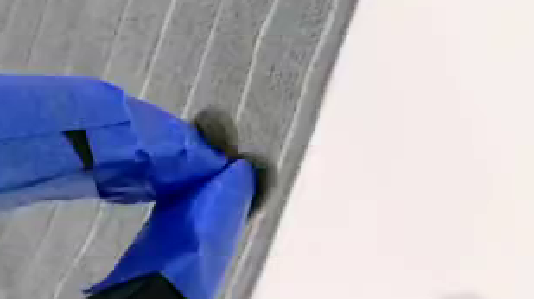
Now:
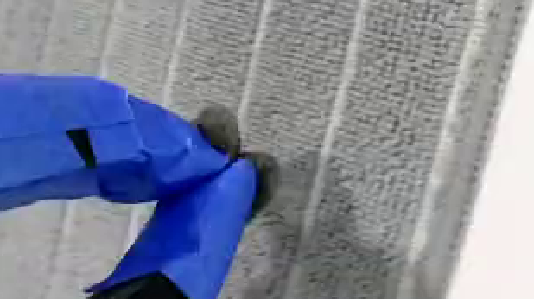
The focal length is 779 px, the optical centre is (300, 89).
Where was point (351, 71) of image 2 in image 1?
out of view
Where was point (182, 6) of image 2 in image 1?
out of view
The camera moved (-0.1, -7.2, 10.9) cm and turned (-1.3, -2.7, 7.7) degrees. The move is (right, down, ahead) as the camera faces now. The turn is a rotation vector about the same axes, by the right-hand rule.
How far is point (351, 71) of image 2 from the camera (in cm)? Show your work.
In image 1: out of view, so can't triangulate
Depth by eye ≈ 15.6 cm
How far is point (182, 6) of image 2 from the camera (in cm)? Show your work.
In image 1: out of view, so can't triangulate
Depth by eye ≈ 18.6 cm
